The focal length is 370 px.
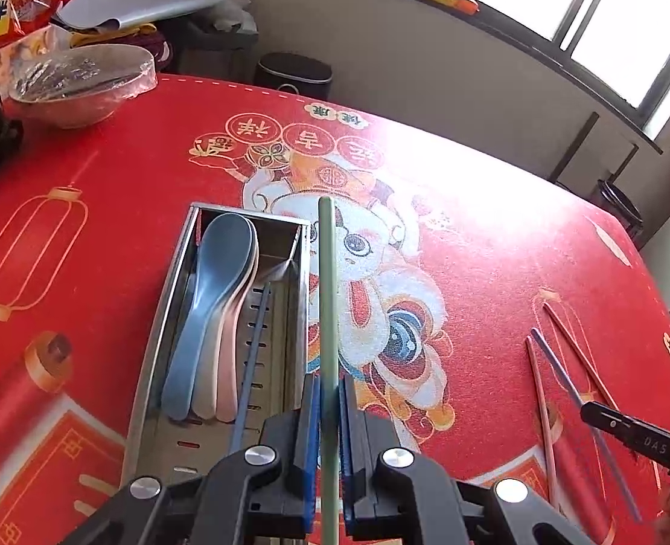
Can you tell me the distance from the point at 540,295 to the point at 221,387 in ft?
1.218

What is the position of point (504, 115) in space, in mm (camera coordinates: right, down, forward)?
(657, -610, 1244)

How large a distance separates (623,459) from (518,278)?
25.4cm

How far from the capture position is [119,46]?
1.296ft

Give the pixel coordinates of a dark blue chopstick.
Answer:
(253, 353)

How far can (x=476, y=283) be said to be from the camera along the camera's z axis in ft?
1.230

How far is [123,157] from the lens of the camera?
34.6 cm

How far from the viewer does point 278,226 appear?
0.950ft

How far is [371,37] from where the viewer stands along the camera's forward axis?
41.47 inches

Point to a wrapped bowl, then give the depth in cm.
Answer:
(82,80), 31.6 cm

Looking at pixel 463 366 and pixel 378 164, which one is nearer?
pixel 463 366

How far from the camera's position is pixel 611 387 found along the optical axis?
34.0cm

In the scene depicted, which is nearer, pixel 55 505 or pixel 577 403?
pixel 55 505

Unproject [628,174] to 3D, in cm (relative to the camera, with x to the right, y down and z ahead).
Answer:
(145.3, -50.1, 137.6)

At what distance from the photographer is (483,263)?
40.2 centimetres

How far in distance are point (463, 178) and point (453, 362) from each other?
0.325 m

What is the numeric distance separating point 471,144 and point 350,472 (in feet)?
4.904

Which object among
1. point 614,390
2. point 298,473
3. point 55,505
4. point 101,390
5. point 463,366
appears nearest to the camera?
point 298,473

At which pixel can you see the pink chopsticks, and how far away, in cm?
(541, 406), 29.2 cm

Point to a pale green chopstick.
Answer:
[326, 285]

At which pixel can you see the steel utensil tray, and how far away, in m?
(160, 334), 0.199 m

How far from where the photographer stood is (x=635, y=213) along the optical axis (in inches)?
46.47
